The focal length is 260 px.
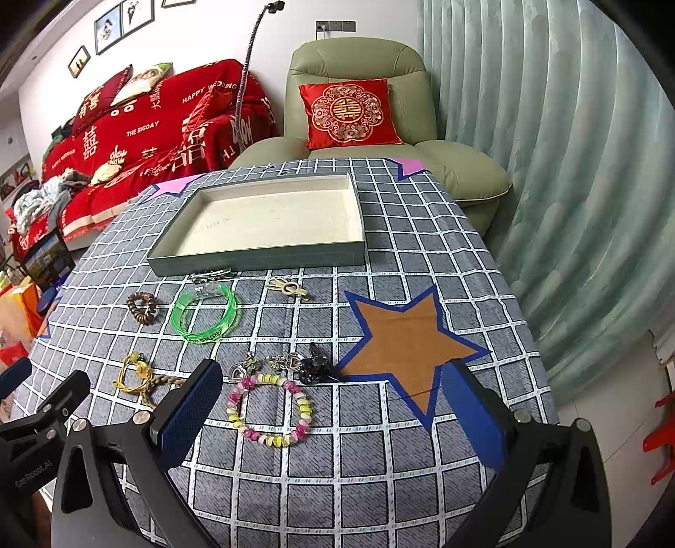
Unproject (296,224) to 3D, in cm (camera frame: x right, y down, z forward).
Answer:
(-5.0, -9.5, 37.2)

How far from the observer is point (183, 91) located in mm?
1092

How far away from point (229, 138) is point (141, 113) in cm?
109.1

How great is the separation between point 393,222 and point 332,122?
2.709 ft

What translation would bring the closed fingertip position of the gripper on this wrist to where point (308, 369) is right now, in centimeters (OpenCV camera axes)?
(-1.9, 3.2, 8.2)

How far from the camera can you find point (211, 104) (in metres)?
0.881

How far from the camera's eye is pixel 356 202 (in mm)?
356

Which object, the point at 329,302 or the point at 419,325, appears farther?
the point at 329,302

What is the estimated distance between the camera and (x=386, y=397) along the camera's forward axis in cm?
20.0

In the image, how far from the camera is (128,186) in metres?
0.930

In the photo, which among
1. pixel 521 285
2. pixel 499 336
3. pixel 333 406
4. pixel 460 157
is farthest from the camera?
pixel 460 157

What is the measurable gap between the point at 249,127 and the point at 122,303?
1.240 meters

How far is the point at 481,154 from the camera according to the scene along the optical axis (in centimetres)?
75.4

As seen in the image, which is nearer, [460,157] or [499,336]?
[499,336]

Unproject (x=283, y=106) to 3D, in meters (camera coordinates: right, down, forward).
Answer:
(-0.300, -1.172, 1.350)

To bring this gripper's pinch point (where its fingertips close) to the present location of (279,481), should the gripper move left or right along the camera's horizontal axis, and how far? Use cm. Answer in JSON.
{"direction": "left", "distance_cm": 3.9}

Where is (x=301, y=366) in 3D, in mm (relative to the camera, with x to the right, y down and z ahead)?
(-25, 67, 215)

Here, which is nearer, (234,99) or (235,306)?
(235,306)

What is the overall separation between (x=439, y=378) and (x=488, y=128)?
43.18 inches

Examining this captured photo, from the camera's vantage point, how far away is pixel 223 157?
876 millimetres

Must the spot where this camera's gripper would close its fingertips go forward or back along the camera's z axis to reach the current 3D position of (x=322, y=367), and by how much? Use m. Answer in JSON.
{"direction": "forward", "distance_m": 0.081}

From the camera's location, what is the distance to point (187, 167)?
0.871m

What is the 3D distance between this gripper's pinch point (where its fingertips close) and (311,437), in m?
0.096

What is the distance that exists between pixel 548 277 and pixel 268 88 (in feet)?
5.844

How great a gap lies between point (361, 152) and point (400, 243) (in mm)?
728

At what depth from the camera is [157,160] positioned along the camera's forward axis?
3.390ft

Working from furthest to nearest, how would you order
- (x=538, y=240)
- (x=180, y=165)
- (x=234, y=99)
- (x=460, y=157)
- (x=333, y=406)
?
(x=234, y=99) → (x=180, y=165) → (x=460, y=157) → (x=538, y=240) → (x=333, y=406)
